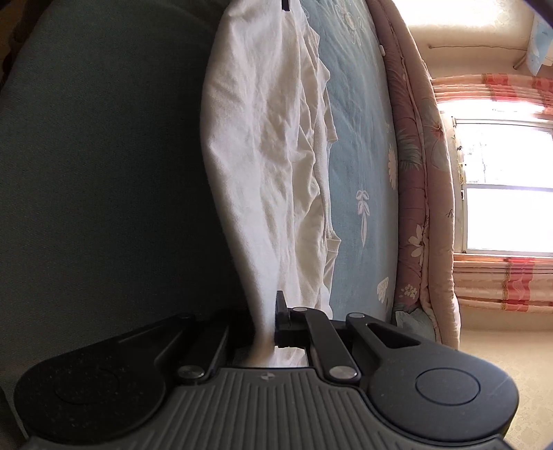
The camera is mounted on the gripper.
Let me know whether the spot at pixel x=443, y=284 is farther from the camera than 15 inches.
yes
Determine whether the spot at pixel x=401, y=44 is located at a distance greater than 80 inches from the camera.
no
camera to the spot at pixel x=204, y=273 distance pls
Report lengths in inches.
approx. 7.2 inches
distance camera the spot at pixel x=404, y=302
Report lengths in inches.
approx. 32.5 inches
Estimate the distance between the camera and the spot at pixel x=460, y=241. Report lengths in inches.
approx. 76.5 inches
